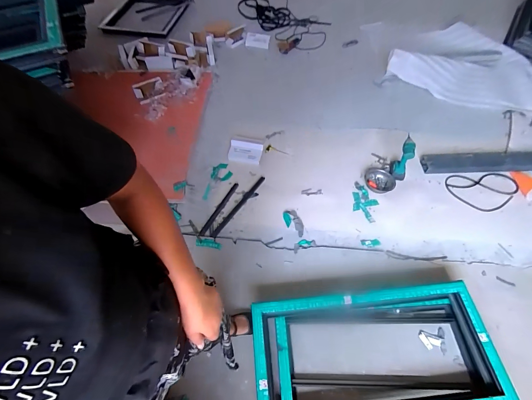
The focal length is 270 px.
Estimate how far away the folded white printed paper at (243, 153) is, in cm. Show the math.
Opposite edges: (228, 150), (261, 155)
Real span across the view ≈ 22.1 cm
Span in the image = √((261 − 228)² + (155 − 150)²) = 33 px
Depth = focal length × real span / span in the image = 270 × 22.1 / 33 = 180.8 cm
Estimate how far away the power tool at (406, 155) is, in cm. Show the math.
Opposite edges: (412, 139), (393, 177)
Real span across the view ≈ 25.4 cm
Span in the image = √((412 − 393)² + (177 − 139)²) = 42 px
Depth = focal length × real span / span in the image = 270 × 25.4 / 42 = 163.3 cm
